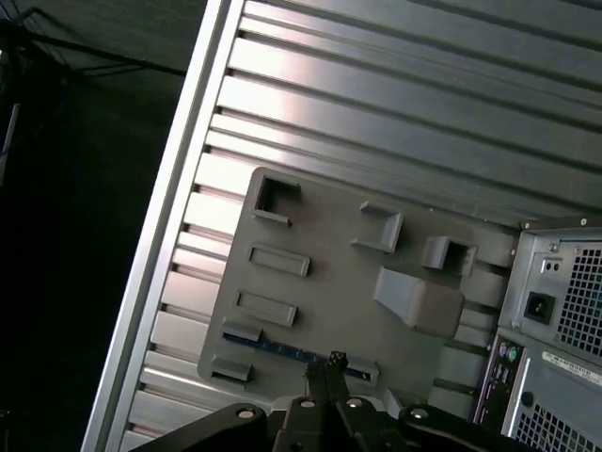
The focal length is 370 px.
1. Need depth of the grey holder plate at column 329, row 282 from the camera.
~0.351 metres
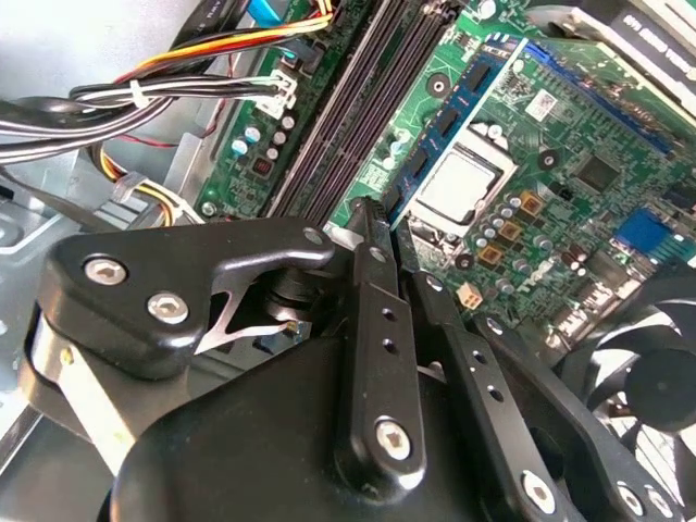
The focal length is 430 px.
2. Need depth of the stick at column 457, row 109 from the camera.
~0.156 metres
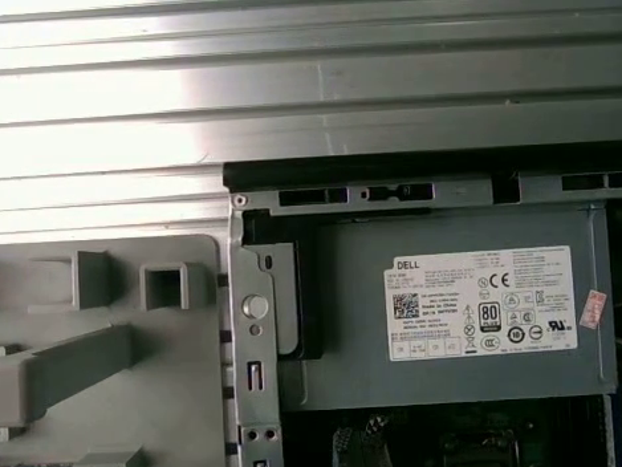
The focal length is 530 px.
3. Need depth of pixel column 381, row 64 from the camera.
~0.376 metres
